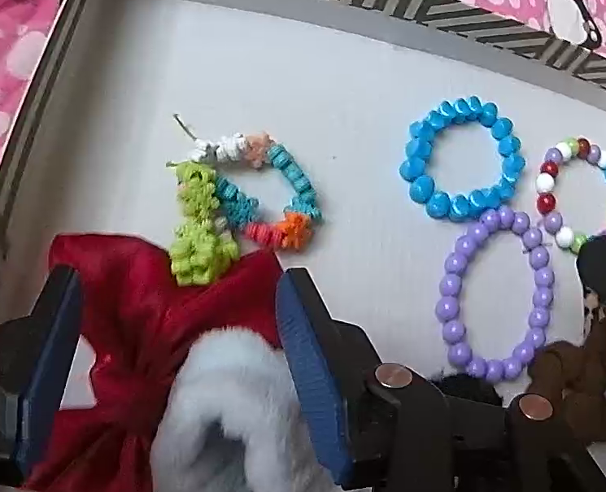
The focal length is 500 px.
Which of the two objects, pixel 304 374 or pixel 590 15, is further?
pixel 590 15

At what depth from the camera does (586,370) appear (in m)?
0.18

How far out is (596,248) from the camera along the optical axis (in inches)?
5.93

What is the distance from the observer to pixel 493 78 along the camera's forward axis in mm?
235

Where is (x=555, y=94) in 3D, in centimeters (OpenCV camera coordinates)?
(14.5, -7.5, 24.6)

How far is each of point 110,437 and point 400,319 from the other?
10.8 cm

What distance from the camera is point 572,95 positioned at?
248mm

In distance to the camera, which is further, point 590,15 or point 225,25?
point 590,15

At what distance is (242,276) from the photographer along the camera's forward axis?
0.15 m

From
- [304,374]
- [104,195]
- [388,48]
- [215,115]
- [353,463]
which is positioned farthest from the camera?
[388,48]

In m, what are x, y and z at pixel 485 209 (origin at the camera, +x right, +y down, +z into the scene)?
(0.077, -0.013, 0.202)

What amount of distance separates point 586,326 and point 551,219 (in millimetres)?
53

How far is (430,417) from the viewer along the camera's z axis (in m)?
0.08

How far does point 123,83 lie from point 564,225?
0.21m

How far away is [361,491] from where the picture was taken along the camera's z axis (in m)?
0.13

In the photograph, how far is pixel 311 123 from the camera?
0.650 feet

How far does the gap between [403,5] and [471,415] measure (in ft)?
0.58
